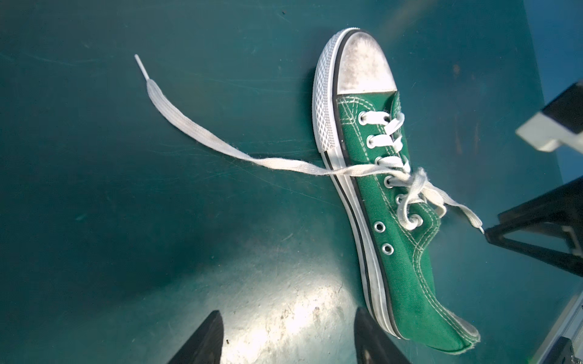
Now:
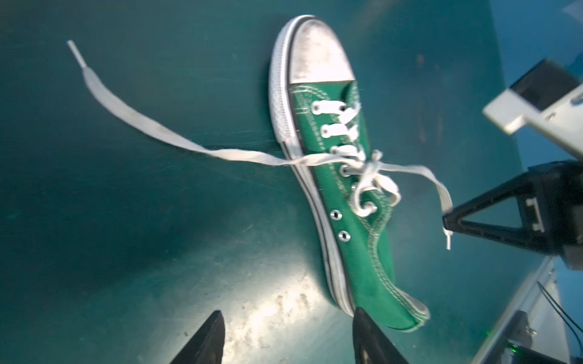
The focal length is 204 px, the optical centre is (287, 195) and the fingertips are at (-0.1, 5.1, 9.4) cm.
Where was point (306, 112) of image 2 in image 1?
[353, 122]
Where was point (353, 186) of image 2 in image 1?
[397, 198]
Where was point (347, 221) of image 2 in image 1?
[391, 234]
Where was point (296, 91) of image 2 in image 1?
[343, 102]
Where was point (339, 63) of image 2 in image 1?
[383, 75]
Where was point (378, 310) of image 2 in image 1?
[422, 329]
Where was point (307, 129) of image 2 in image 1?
[353, 139]
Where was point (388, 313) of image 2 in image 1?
[434, 333]
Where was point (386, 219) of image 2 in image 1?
[434, 233]
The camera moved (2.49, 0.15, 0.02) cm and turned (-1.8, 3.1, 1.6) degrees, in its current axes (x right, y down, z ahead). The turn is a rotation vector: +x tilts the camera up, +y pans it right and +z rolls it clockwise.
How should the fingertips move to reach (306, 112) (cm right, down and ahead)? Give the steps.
In image 1: (353, 122)
Lens distortion: small
Without the rotation = (353, 122) rotated by (1.8, -3.1, -1.6) degrees = (340, 114)
Disparity in x = 340 - 306 = 34 px
Pixels from centre = 340 - 287 = 53 px
Depth = (focal length * move right - pixels from centre * move ahead) / disparity = (204 * 2.49 - 53 * 0.02) / 34 = (507.96 - 1.06) / 34 = 506.9 / 34 = 14.9 cm
Right of the camera ≈ 1.4 cm
Down from the camera ≈ -5.7 cm
From the fingertips = (right, down, depth) - fingertips = (1.4, -5.7, 14.9) - (-0.1, 5.1, 9.4) = (1.5, -10.8, 5.5) cm
Between the fingers? no
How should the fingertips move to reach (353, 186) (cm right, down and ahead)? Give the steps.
In image 1: (397, 198)
Lens distortion: small
Without the rotation = (397, 198) rotated by (1.8, -3.1, -1.6) degrees = (383, 189)
Disparity in x = 383 - 353 = 30 px
Pixels from centre = 383 - 287 = 96 px
Depth = (focal length * move right - pixels from centre * move ahead) / disparity = (204 * 2.49 - 96 * 0.02) / 30 = (507.96 - 1.92) / 30 = 506.04 / 30 = 16.9 cm
Right of the camera = (x - centre x) * depth / focal length = (353 - 287) * 16.9 / 204 = 5.5 cm
Down from the camera = (y - centre y) * depth / focal length = (186 - 195) * 16.9 / 204 = -0.7 cm
From the fingertips = (right, down, depth) - fingertips = (5.5, -0.7, 16.9) - (-0.1, 5.1, 9.4) = (5.6, -5.8, 7.5) cm
Between the fingers? no
